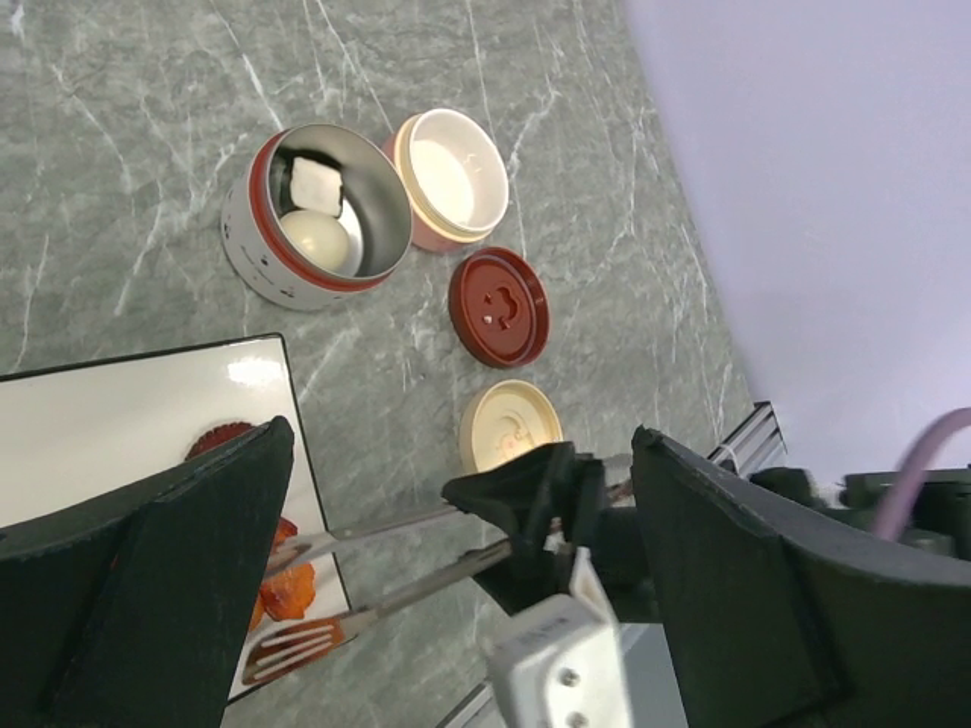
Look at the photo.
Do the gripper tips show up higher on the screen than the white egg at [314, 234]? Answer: No.
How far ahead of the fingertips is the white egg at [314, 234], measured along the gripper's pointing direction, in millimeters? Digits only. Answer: 241
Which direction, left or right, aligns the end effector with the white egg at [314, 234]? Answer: left
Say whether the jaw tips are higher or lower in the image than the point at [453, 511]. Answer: Higher.
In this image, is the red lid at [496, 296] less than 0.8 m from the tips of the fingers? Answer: Yes.
